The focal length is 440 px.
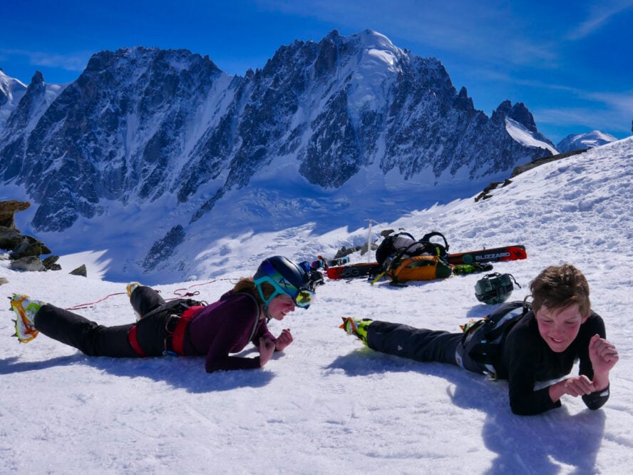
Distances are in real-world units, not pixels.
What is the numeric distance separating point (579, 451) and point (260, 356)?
2385 mm

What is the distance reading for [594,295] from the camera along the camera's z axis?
5496 millimetres

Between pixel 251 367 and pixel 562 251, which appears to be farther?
pixel 562 251

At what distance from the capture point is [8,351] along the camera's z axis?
4.67m

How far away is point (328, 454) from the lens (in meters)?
2.34

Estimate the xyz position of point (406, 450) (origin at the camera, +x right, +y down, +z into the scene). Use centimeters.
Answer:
(48, 113, 233)

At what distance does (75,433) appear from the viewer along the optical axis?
8.65ft

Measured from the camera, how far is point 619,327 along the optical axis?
4266 mm

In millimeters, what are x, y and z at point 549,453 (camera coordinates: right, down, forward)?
(1193, 1109, 2252)

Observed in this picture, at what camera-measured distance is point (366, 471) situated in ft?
7.18

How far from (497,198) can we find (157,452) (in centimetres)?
1871

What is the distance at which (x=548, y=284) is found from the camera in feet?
8.17

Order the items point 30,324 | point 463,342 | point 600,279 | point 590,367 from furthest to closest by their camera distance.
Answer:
1. point 600,279
2. point 30,324
3. point 463,342
4. point 590,367

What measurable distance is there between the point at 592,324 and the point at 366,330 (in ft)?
6.44

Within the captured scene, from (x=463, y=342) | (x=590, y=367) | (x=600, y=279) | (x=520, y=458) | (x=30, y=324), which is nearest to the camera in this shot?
(x=520, y=458)

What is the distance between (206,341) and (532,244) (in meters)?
9.37

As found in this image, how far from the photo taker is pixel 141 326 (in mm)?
4242

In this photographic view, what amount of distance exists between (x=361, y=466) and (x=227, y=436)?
2.68 ft

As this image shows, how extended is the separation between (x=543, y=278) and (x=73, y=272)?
20.3 m

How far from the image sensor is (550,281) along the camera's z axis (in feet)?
8.16

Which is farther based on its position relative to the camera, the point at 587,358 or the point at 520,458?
the point at 587,358

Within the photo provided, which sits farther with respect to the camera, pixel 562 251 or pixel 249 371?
pixel 562 251

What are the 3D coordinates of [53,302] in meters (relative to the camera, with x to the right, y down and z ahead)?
(-4.93, 1.22, 8.22)
